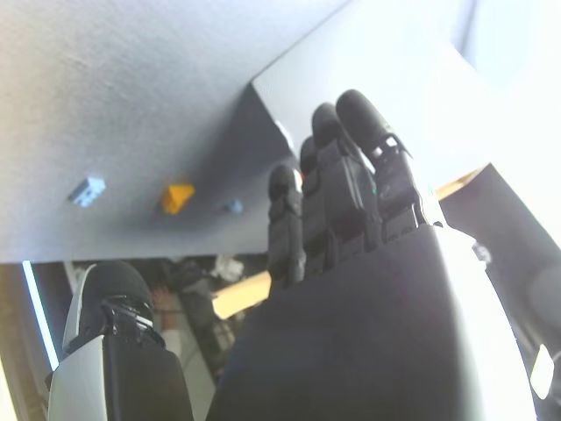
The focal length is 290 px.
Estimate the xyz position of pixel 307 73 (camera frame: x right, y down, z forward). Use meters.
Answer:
(0.006, -0.128, 0.245)

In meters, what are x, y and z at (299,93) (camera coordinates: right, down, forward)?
(-0.001, -0.111, 0.246)

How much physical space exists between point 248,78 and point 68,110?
14.2 cm

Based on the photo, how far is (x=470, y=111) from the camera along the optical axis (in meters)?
0.200

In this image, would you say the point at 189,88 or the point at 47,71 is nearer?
the point at 47,71

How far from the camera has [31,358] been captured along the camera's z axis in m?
0.465

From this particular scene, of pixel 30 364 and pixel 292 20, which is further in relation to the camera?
pixel 30 364

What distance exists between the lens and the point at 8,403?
41.4 centimetres

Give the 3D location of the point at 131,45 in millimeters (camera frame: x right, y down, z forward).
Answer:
(-111, -118, 188)

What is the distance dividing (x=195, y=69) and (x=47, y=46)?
3.69 inches

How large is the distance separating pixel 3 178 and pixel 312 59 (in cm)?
27.1

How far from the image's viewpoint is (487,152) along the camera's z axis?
193mm

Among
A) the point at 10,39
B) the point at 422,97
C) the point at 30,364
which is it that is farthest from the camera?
the point at 30,364

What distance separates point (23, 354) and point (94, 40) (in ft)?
1.781

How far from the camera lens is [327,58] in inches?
9.45

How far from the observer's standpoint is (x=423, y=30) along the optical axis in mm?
216

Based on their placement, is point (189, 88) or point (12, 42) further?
point (189, 88)

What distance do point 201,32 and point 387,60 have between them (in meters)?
0.139

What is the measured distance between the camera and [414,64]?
0.216 metres

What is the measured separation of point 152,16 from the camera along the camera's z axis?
0.179 metres

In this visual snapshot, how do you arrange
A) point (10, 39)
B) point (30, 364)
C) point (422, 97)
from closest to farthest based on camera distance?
point (10, 39)
point (422, 97)
point (30, 364)

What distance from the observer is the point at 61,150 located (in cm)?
23.2
